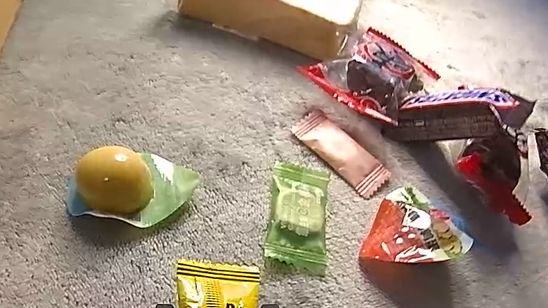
If you traced a finger across the picture starting from its left side, would it hit the yellow jelly cup located at (114, 180) after the pink sachet located at (340, 156)?
=> no
Rejecting the object shown lower in the frame, which of the yellow jelly cup located at (114, 180) or the red triangular pack located at (413, 229) would be chosen?
=> the yellow jelly cup
Turning the picture a quarter turn counterclockwise, is the green candy located at (295, 218) then above or below the red triangular pack located at (413, 229)?
=> below
After rotating the picture half a turn, is the yellow jelly cup located at (114, 180) on the left or right of the red triangular pack located at (413, 229)?
=> right
